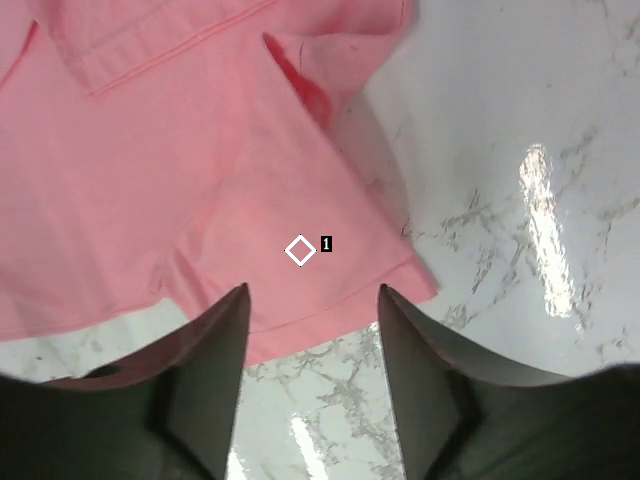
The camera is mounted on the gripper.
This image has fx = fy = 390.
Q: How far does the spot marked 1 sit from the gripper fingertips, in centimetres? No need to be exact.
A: 9
